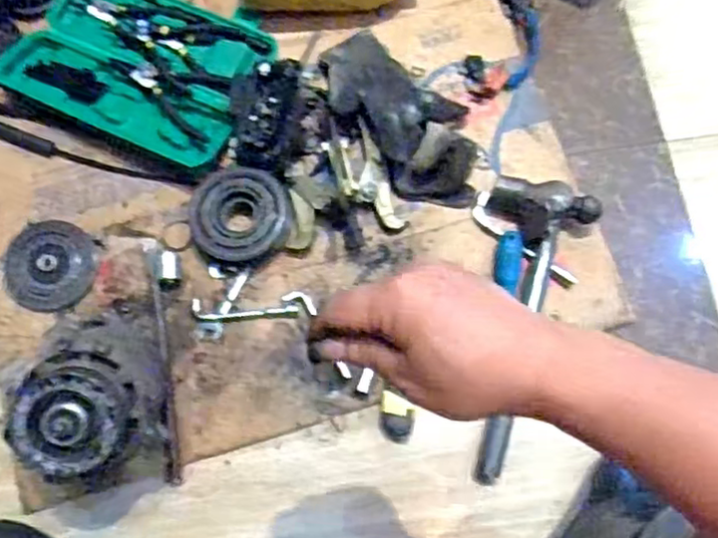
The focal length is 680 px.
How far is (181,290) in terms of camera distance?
791mm

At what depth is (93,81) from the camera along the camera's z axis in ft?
2.760

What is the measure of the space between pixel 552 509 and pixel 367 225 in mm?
366

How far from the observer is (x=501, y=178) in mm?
788

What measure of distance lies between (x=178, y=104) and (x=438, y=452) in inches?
19.86

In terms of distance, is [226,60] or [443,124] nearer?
[443,124]

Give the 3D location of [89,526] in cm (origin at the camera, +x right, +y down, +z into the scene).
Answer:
(-28.7, 27.5, 72.4)

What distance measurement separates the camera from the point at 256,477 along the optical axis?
733 mm

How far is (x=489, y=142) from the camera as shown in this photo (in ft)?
2.723

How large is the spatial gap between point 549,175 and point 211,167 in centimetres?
40.2

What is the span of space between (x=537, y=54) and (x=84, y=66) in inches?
22.51

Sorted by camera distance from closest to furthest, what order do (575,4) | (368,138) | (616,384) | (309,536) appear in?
(616,384)
(309,536)
(368,138)
(575,4)

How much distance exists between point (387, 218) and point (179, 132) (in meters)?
0.268

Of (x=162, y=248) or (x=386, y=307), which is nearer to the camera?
(x=386, y=307)

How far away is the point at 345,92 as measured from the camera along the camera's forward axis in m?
0.799

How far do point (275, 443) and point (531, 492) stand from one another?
0.275 m

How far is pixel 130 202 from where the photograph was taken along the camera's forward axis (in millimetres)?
806

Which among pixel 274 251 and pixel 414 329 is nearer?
pixel 414 329

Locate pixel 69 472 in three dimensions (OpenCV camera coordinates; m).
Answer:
(-0.246, 0.173, 0.576)

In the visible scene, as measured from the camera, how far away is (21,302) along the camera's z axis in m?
0.781

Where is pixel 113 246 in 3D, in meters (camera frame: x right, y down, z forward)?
(-0.288, -0.026, 0.797)

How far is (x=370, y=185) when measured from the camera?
31.05 inches

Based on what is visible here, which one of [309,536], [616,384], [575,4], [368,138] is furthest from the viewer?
[575,4]
